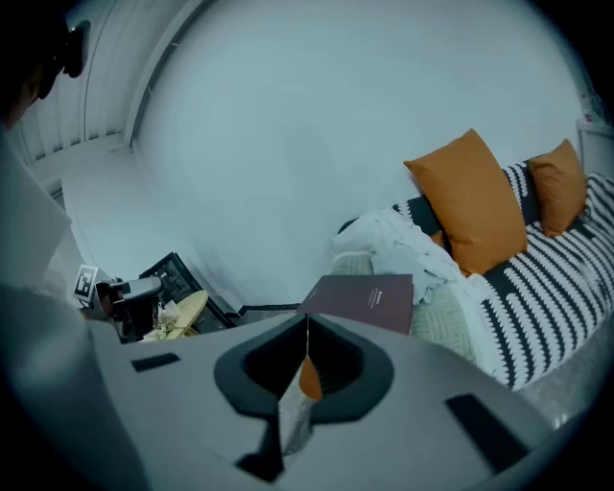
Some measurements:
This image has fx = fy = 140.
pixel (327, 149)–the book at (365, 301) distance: 606 millimetres
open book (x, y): Not found
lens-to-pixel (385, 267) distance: 355 millimetres
